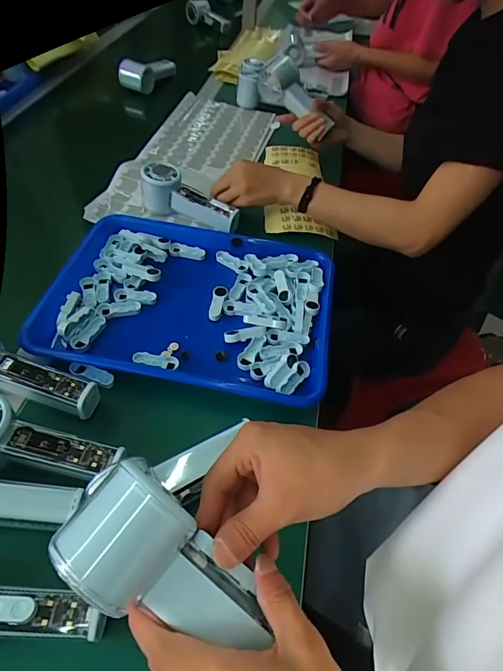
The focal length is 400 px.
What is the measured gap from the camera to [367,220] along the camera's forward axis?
55.2 centimetres

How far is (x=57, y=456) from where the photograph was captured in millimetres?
337

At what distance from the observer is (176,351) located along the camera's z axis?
0.455 metres

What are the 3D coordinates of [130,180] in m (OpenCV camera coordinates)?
(-0.188, -0.240, 0.621)

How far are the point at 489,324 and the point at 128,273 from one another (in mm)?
1533

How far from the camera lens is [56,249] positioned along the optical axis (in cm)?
108.0

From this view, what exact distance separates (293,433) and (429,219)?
16.46 inches

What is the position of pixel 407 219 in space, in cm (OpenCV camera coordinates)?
(21.1, -15.7, 54.3)

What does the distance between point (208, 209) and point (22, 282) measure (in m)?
0.760

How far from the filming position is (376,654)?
29.8cm

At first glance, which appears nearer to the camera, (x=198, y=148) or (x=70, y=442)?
(x=70, y=442)

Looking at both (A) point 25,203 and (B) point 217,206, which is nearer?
(B) point 217,206

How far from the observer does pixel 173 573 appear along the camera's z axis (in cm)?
21.6

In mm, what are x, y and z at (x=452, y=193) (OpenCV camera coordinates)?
(255, -179, 508)

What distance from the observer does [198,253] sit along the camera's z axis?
1.793ft

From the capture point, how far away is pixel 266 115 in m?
0.802

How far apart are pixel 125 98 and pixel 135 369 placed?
0.675 m

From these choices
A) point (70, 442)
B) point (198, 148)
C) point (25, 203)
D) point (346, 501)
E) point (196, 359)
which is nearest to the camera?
point (346, 501)

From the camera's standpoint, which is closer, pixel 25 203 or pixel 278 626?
pixel 278 626

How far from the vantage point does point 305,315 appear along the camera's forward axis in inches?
19.20

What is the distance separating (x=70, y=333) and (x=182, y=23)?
38.67 inches

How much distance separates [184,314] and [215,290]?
50 mm

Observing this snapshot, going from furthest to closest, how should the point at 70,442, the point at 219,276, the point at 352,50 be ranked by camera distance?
the point at 352,50 → the point at 219,276 → the point at 70,442
